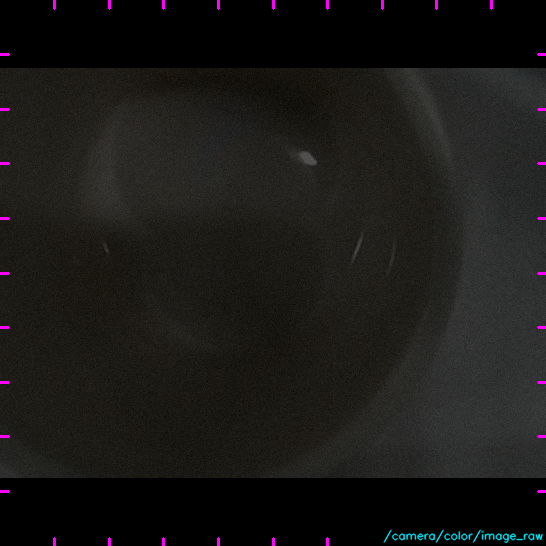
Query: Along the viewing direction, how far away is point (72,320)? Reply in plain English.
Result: Somewhere near 16.6 cm.
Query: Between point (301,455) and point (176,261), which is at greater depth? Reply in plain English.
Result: My answer is point (176,261).
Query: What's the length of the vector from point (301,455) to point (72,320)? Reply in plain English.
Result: Around 6.8 cm, point to point.
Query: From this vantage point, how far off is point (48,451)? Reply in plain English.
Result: 12.0 cm or so.
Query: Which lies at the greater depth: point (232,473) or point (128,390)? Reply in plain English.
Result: The farther one is point (128,390).
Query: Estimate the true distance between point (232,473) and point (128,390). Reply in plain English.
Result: The distance is about 4.2 cm.
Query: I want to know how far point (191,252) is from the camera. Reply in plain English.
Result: I'd estimate 18.8 cm.
